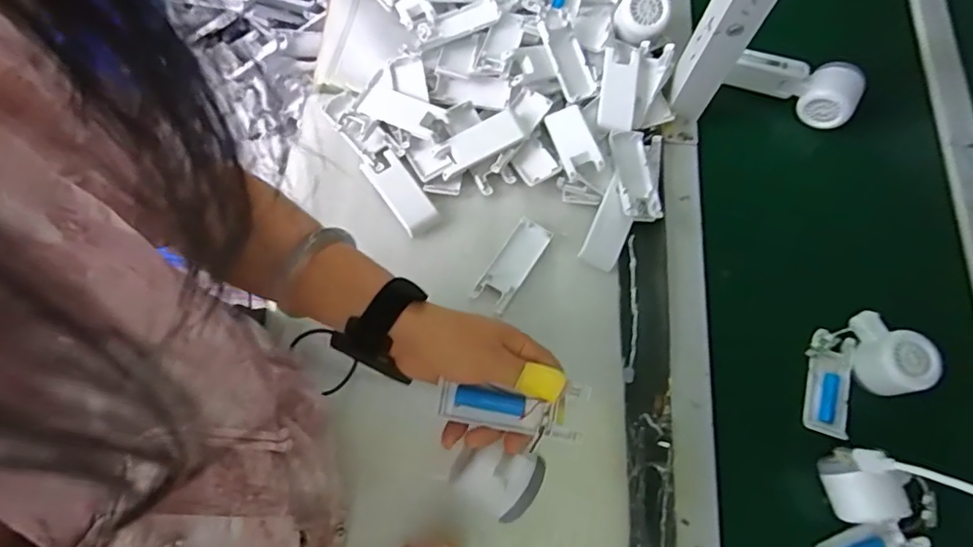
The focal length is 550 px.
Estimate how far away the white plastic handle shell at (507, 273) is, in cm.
58.0
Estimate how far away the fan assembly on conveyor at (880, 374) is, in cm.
54.8
